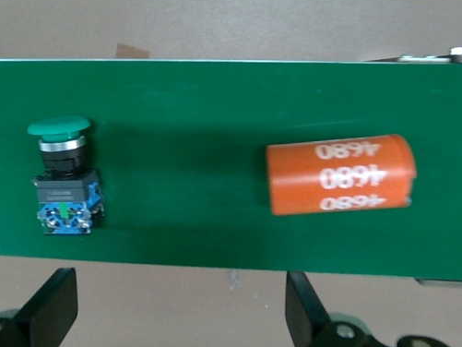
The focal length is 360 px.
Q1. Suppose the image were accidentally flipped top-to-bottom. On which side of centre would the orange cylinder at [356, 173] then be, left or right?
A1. Right

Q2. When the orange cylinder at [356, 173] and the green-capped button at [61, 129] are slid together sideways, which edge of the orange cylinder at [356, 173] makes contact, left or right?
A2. Left

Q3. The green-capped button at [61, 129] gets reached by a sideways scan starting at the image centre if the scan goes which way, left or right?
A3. Left

